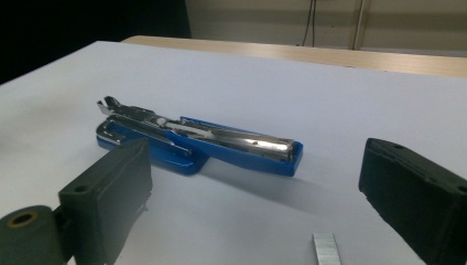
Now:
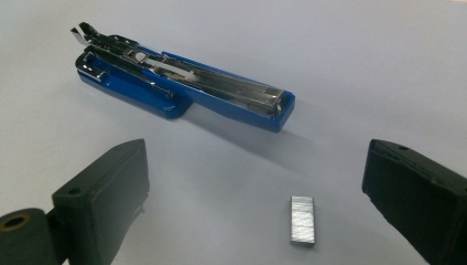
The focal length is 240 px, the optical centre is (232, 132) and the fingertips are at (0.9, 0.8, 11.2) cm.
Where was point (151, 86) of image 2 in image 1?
[170, 146]
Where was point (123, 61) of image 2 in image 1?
[145, 125]
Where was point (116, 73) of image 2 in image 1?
[135, 137]
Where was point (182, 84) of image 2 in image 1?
[202, 141]
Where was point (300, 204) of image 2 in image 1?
[322, 241]
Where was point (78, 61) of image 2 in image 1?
[99, 128]
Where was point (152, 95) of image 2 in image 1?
[170, 154]
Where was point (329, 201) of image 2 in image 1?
[348, 238]
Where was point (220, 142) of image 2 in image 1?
[238, 193]
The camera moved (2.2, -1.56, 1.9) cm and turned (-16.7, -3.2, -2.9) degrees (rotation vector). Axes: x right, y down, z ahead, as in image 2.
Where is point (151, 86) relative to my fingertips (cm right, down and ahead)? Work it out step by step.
Match in image 1: (170, 146)
Lens distortion: small
Corrected for the turn = (170, 146) rotated by (16.7, 3.2, 2.9) degrees = (184, 72)
Shift in x = 184 - 151 = 33 px
Pixels from centre = 184 - 232 = -48 px
Depth = (focal length × move right - pixels from centre × move ahead) / shift = (240 × 2.2 - (-48) × 1.9) / 33 = (528 - (-91.2)) / 33 = 619.2 / 33 = 18.8 cm
Right of the camera = (x - centre x) × depth / focal length = (151 - 232) × 18.8 / 240 = -6.3 cm
Down from the camera = (y - centre y) × depth / focal length = (86 - 132) × 18.8 / 240 = -3.6 cm
From the fingertips = (right, down, depth) - fingertips = (-6.3, -3.6, 18.8) - (0.9, 0.8, 11.2) = (-7.2, -4.4, 7.6) cm
Between the fingers? no
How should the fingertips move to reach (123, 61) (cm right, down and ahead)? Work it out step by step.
Match in image 1: (145, 125)
Lens distortion: small
Corrected for the turn = (145, 125) rotated by (16.7, 3.2, 2.9) degrees = (158, 49)
Shift in x = 158 - 123 = 35 px
Pixels from centre = 158 - 232 = -74 px
Depth = (focal length × move right - pixels from centre × move ahead) / shift = (240 × 2.2 - (-74) × 1.9) / 35 = (528 - (-140.6)) / 35 = 668.6 / 35 = 19.1 cm
Right of the camera = (x - centre x) × depth / focal length = (123 - 232) × 19.1 / 240 = -8.7 cm
Down from the camera = (y - centre y) × depth / focal length = (61 - 132) × 19.1 / 240 = -5.7 cm
From the fingertips = (right, down, depth) - fingertips = (-8.7, -5.7, 19.1) - (0.9, 0.8, 11.2) = (-9.6, -6.5, 7.9) cm
Between the fingers? no
